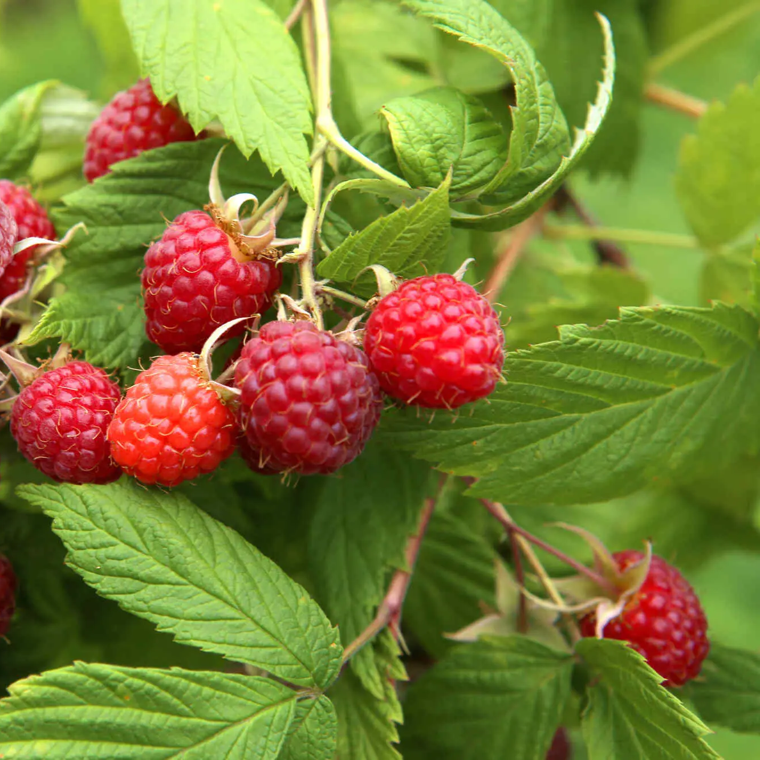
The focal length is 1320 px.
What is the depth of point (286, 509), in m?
0.196
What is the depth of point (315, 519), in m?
0.189
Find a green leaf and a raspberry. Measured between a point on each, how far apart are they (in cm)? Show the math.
Green leaf: pixel (133, 716), depth ≈ 16.4 cm
Raspberry: pixel (304, 399), depth ≈ 15.4 cm
Offset across the image ≈ 4.5 cm
Depth offset = 16.4 − 15.4 = 1.0 cm
Straight-line distance = √(offset across the image² + depth offset²) = √(4.5² + 1.0²) = 4.6 cm
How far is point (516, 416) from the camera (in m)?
0.177
